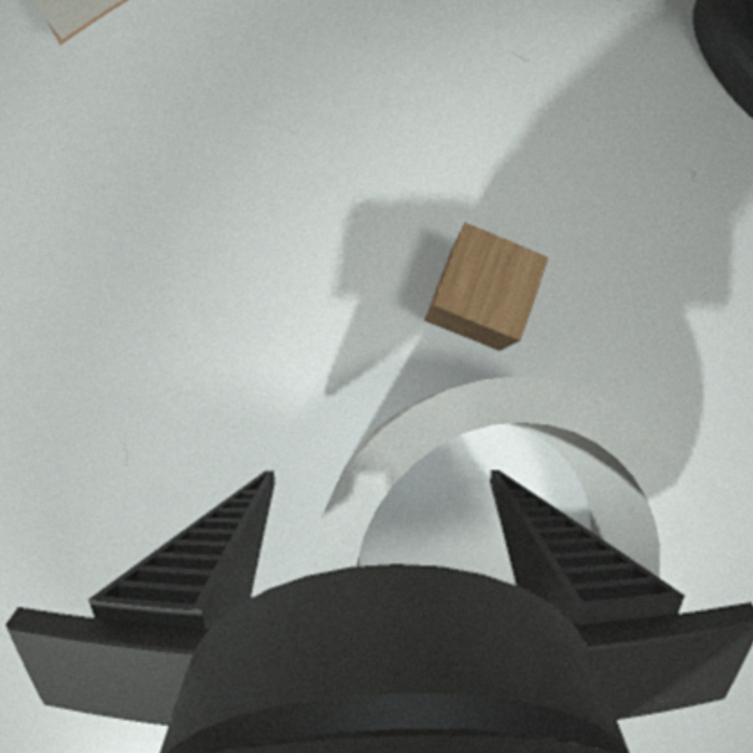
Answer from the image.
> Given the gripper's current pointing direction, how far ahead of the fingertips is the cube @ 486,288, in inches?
0.7 inches
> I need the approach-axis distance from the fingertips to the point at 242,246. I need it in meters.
0.049 meters
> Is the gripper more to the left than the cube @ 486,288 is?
yes
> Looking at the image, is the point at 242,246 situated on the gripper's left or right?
left
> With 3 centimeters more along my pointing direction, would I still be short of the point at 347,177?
yes
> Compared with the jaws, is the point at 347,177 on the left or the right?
left
